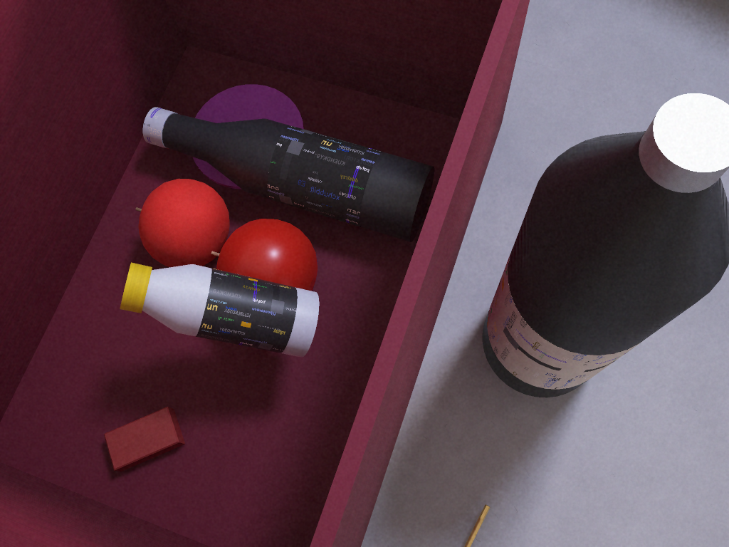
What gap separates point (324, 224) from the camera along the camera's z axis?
0.566m

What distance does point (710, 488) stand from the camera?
48.6 cm

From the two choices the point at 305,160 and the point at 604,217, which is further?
the point at 305,160

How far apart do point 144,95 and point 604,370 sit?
43.4 cm

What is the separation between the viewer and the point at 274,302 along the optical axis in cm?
44.4

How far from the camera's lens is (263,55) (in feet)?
1.974

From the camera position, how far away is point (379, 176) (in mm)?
506

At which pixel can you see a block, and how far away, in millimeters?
(144, 439), 506 millimeters

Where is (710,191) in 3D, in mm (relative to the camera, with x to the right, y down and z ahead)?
(126, -30, 252)

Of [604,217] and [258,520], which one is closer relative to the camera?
[604,217]

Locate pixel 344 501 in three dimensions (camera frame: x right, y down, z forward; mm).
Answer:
(-9, 95, 291)

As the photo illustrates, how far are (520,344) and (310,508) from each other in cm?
20.1

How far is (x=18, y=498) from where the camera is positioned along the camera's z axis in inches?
16.26

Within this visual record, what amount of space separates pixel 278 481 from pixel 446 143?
0.301 metres

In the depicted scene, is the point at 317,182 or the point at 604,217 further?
the point at 317,182

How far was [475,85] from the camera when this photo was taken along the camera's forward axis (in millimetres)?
349

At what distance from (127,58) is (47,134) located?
10.3 centimetres

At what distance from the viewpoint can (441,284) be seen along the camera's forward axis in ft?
1.499
